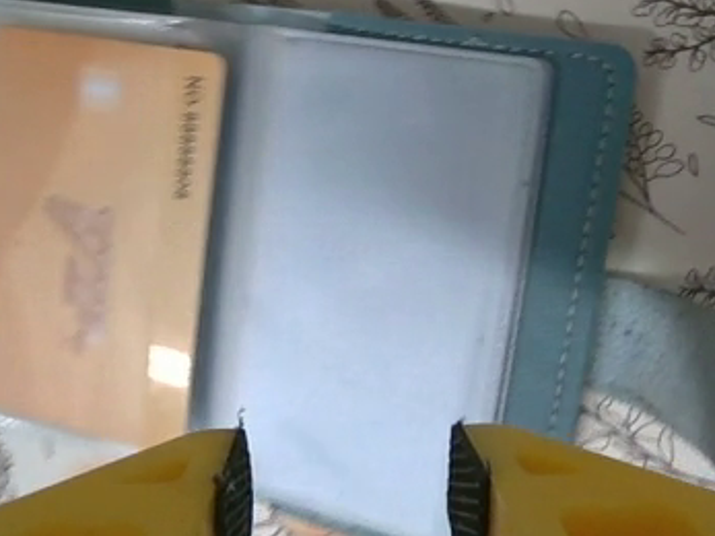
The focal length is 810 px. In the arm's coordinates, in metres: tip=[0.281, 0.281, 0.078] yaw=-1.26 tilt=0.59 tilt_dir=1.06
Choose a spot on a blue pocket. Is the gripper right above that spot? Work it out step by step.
Blue pocket: pixel (367, 260)
Going straight down, the gripper lands at: (493, 335)
Gap right in the image ≈ -0.026 m
Gap up in the image ≈ 0.014 m
Image right, in the arm's axes = (cos(yaw), sin(yaw)) = (cos(-1.26), sin(-1.26)) = (0.306, -0.952)
Image up, in the arm's axes = (-sin(yaw), cos(yaw)) = (0.952, 0.306)
Move = gap right × image right + gap up × image up = -0.026 × (0.306, -0.952) + 0.014 × (0.952, 0.306) = (0.005, 0.029) m
Goal = tip + move = (0.281, 0.281) + (0.005, 0.029) = (0.286, 0.310) m
Distance to move = √(0.005² + 0.029²) = 0.029 m
Lined up (within 0.02 m)? 0.029 ≥ 0.02, so no
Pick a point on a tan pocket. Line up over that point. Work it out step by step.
Tan pocket: pixel (91, 242)
Going straight down, the gripper lands at: (493, 335)
Gap right in the image ≈ -0.083 m
Gap up in the image ≈ 0.017 m
Image right, in the arm's axes = (cos(yaw), sin(yaw)) = (cos(-1.26), sin(-1.26)) = (0.306, -0.952)
Image up, in the arm's axes = (-sin(yaw), cos(yaw)) = (0.952, 0.306)
Move = gap right × image right + gap up × image up = -0.083 × (0.306, -0.952) + 0.017 × (0.952, 0.306) = (-0.009, 0.084) m
Goal = tip + move = (0.281, 0.281) + (-0.009, 0.084) = (0.272, 0.365) m
Distance to move = √((-0.009)² + 0.084²) = 0.084 m
Lined up already (within 0.02 m)? 0.084 ≥ 0.02, so no
